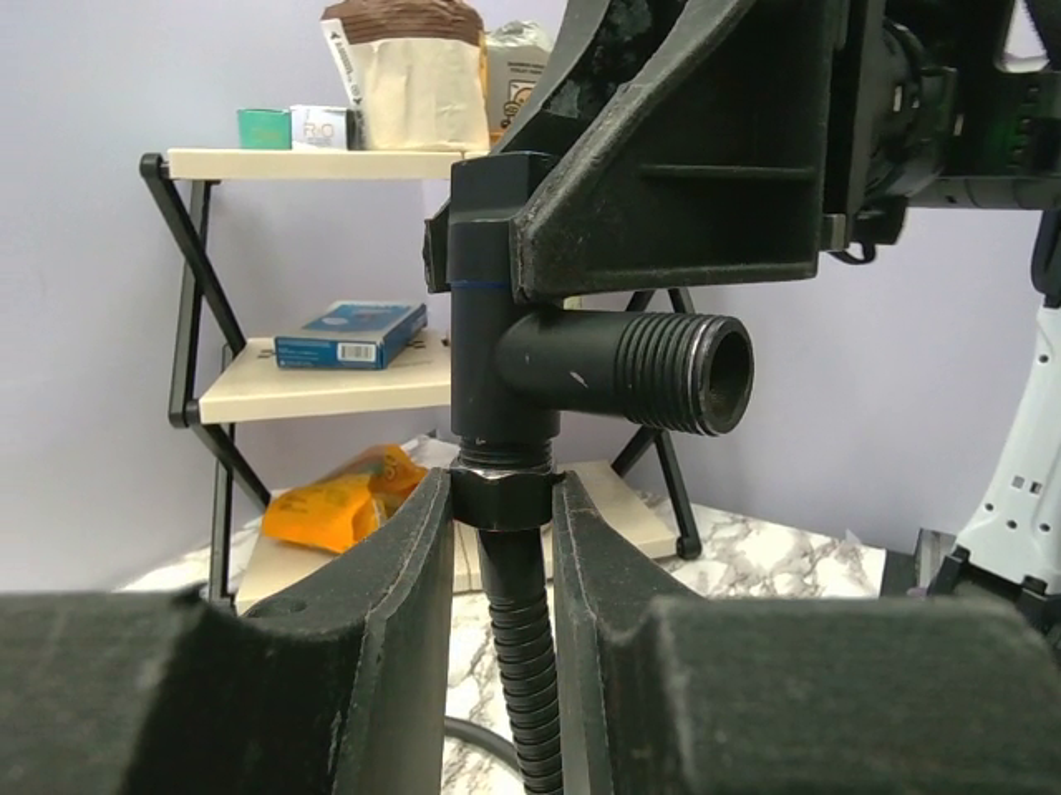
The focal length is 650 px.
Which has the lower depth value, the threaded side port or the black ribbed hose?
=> The threaded side port.
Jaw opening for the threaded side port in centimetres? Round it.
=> 2 cm.
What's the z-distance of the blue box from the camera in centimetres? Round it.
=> 69 cm.
